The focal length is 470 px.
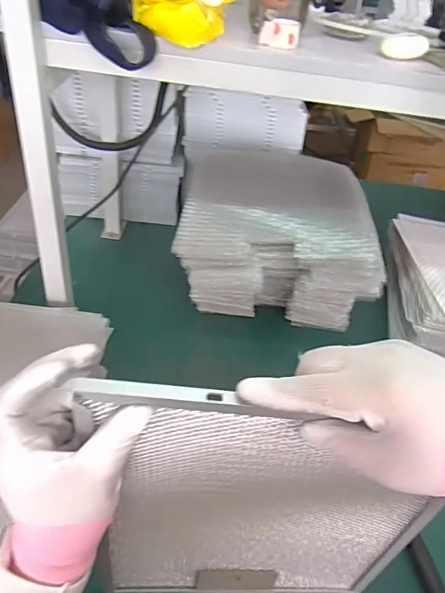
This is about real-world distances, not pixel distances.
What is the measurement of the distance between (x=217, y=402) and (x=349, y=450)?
8.4cm

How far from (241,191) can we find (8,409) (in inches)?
23.28

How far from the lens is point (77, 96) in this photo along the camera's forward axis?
2.925 feet

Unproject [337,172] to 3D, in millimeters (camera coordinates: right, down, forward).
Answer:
(203, -219, 834)

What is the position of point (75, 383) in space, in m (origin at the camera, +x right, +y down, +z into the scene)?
(-0.088, 0.052, 0.281)

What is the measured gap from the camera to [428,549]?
0.565 metres

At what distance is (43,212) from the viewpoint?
62.9cm

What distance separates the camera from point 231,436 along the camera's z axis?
319 millimetres

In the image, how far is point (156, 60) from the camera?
525 mm

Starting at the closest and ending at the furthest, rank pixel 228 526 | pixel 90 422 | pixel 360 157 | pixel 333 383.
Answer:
pixel 333 383 < pixel 90 422 < pixel 228 526 < pixel 360 157

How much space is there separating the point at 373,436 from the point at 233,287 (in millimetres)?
445

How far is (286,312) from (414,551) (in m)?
0.422

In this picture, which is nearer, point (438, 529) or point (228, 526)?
point (228, 526)

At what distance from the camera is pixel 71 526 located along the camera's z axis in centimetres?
29.6

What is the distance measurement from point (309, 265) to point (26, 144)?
0.398 metres

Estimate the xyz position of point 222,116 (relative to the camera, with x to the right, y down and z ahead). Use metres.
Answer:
(0.001, -0.380, 0.989)

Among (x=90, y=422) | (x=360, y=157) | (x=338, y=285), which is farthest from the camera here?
(x=360, y=157)

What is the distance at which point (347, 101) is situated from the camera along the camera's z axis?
564 mm

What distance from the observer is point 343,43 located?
2.029ft

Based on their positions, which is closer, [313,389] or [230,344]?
[313,389]

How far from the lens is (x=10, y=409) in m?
0.265

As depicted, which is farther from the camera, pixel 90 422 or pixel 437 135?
pixel 437 135

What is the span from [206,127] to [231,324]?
44.3 cm
